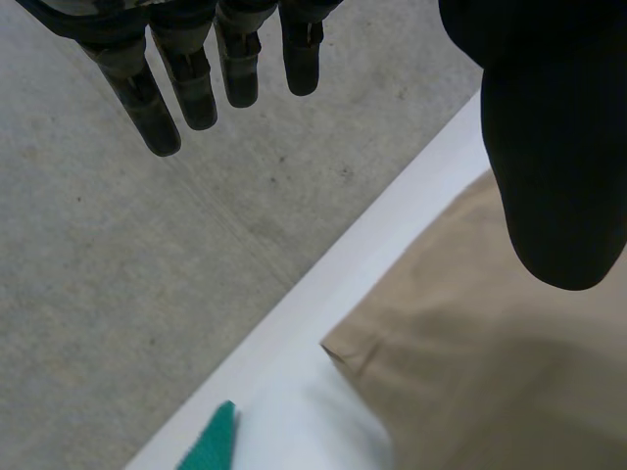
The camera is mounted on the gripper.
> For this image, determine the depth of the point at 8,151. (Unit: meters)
Estimated at 0.513 meters.
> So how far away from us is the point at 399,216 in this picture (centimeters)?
52.2 centimeters.
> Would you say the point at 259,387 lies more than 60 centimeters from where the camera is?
no
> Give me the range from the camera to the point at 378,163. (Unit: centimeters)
The point at 378,163 sits about 71.9 centimeters away.
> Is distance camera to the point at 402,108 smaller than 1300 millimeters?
yes
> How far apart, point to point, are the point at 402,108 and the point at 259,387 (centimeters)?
The distance is about 57.9 centimeters.
